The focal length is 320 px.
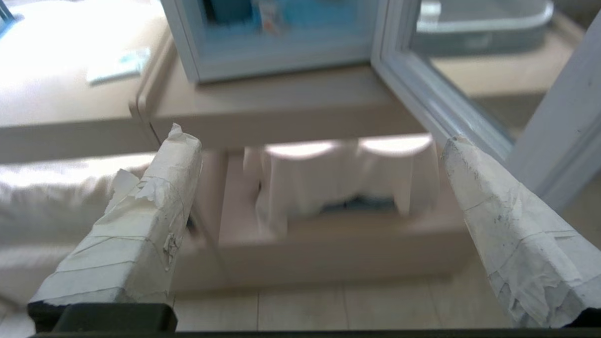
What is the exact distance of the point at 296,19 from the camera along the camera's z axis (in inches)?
25.49

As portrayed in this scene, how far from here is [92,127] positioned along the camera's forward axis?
572 mm

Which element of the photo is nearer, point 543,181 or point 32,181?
point 543,181

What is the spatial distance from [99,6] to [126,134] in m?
0.56

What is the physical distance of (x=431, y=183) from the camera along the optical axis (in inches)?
35.61

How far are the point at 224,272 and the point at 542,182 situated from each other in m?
0.98

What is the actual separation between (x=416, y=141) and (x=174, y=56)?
0.62 metres

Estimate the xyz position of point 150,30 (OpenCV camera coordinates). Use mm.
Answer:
(-370, -341, 779)

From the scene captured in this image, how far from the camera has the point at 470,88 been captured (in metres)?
0.44

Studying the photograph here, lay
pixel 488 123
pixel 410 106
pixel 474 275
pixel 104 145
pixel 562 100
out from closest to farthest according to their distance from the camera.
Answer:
pixel 562 100 → pixel 488 123 → pixel 410 106 → pixel 104 145 → pixel 474 275

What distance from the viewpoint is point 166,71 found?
64.0cm

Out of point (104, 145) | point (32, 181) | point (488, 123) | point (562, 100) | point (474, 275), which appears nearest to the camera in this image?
point (562, 100)

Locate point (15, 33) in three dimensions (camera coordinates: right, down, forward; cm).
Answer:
(-73.2, -34.7, 80.6)

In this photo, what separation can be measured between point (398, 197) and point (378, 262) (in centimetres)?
30.5

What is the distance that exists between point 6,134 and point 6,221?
0.55m

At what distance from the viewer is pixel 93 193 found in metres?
0.88

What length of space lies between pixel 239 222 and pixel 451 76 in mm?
729

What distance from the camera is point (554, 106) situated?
28.9 cm

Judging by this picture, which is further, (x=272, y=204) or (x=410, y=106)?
(x=272, y=204)

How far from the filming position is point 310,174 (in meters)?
0.87

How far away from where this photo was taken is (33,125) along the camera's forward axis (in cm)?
55.7

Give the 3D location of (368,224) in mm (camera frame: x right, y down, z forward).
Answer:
(205, 168, 975)

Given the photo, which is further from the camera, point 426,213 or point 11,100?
point 426,213
